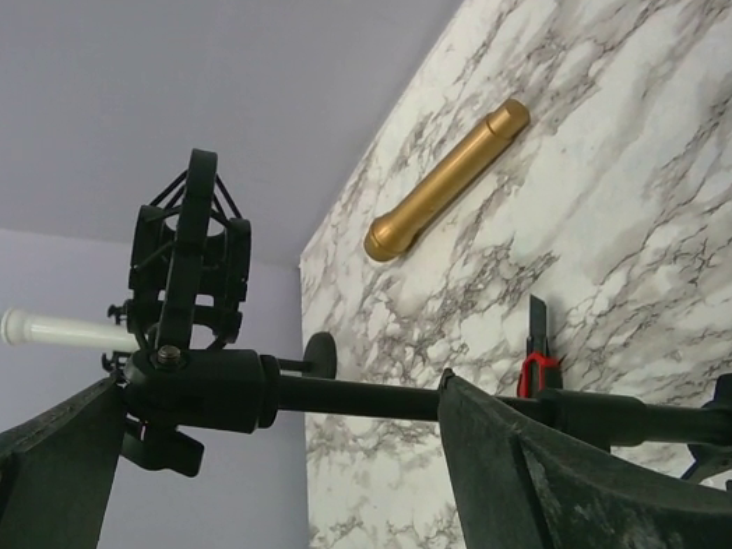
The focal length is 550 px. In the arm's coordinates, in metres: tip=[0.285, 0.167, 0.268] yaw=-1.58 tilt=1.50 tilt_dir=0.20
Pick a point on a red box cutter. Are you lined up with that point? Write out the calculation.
Red box cutter: at (539, 373)
Spot straight below the gripper: (611, 428)
Offset right in the image ≈ -0.149 m
Offset up in the image ≈ 0.092 m
Image right, in the arm's axes = (cos(yaw), sin(yaw)) = (cos(-1.58), sin(-1.58)) = (-0.009, -1.000)
Image up, in the arm's axes = (-sin(yaw), cos(yaw)) = (1.000, -0.009)
Move = offset right × image right + offset up × image up = -0.149 × (-0.009, -1.000) + 0.092 × (1.000, -0.009) = (0.093, 0.148) m
Target = tip + move = (0.285, 0.167) + (0.093, 0.148) = (0.378, 0.315) m
Length of the move = √(0.093² + 0.148²) = 0.175 m
Lined up (within 0.02 m)? 0.175 ≥ 0.02, so no
